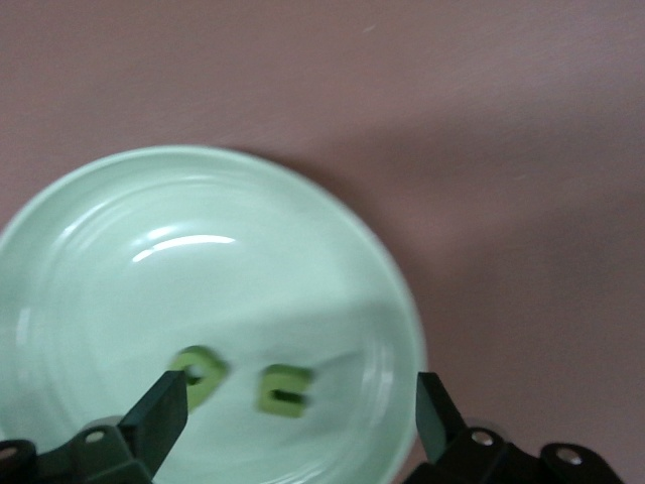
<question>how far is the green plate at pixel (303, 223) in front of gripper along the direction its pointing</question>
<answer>0.016 meters</answer>
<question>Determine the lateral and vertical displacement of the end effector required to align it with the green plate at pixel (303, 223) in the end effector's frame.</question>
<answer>0.001 meters right, 0.071 meters up</answer>
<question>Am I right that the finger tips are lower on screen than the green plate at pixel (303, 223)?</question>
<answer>yes</answer>
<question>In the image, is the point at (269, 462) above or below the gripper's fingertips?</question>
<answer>below</answer>
